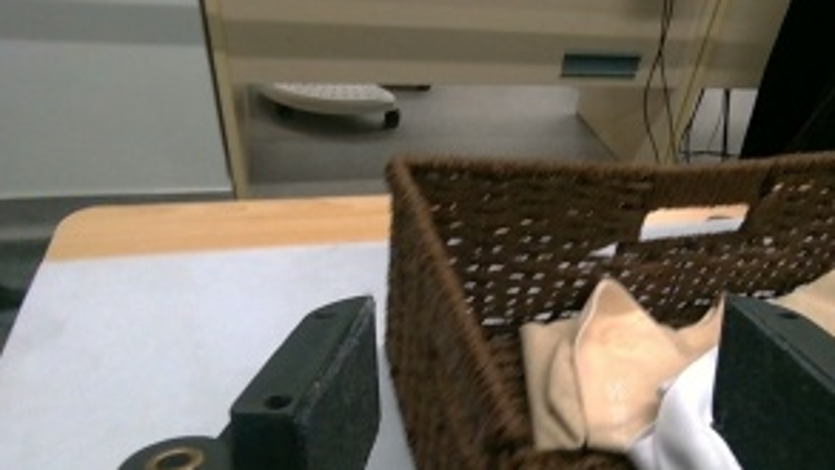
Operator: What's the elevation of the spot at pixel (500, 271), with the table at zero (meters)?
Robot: 0.058
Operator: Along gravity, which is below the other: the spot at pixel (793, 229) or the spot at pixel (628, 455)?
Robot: spot at pixel (628, 455)
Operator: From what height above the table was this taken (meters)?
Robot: 0.264
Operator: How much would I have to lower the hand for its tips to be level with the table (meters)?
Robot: 0.188
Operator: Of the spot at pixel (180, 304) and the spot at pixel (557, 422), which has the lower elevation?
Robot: spot at pixel (180, 304)
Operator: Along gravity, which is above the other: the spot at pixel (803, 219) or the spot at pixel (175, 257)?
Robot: spot at pixel (803, 219)
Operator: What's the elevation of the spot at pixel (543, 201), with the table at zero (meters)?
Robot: 0.099
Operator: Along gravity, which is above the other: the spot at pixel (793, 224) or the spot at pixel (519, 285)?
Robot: spot at pixel (793, 224)
